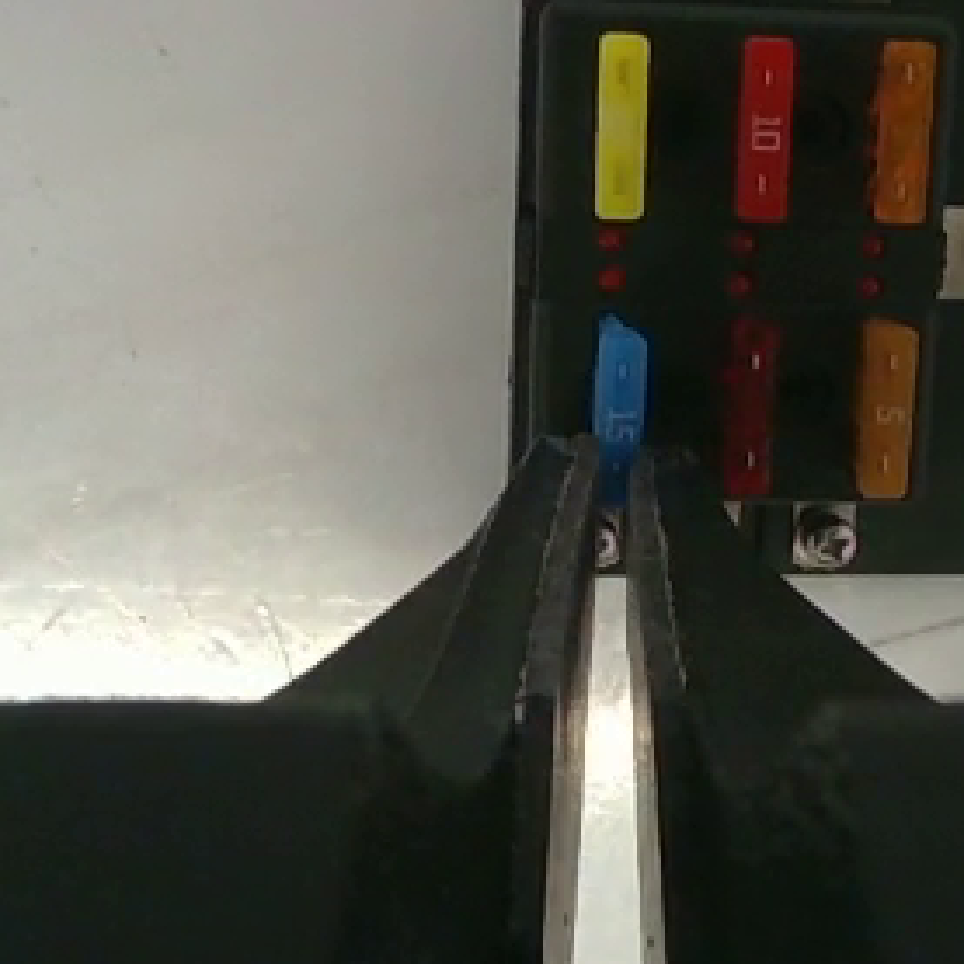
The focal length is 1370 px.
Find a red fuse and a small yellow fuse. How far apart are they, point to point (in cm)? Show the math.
Red fuse: pixel (770, 57), depth ≈ 15.0 cm
Small yellow fuse: pixel (621, 53), depth ≈ 14.6 cm
Offset across the image ≈ 1.6 cm
Depth offset = 15.0 - 14.6 = 0.4 cm
Straight-line distance = √(offset across the image² + depth offset²) = √(1.6² + 0.4²) = 1.6 cm
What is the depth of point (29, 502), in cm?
17.0
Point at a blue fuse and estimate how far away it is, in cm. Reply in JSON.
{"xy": [621, 353], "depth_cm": 14.7}
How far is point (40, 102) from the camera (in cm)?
16.2
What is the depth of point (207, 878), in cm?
3.1
